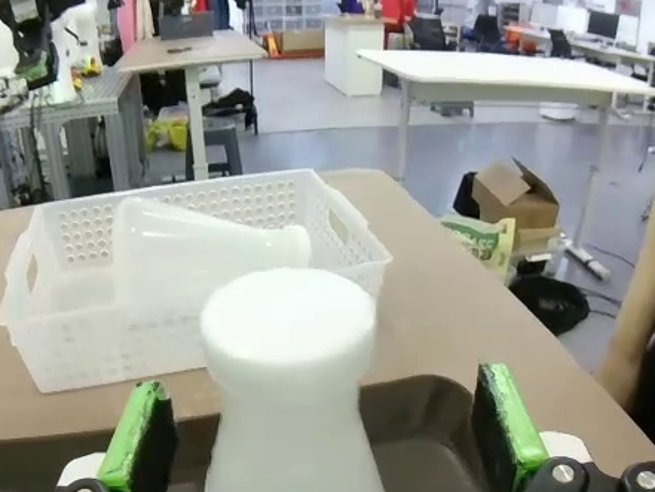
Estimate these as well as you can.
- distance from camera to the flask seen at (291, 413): 0.142 m
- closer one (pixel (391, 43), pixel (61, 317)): Pixel (61, 317)
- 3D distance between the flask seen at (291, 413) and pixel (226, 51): 2.103 m
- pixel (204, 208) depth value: 0.534 m
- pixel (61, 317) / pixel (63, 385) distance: 0.067 m
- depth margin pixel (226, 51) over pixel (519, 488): 1.941 m
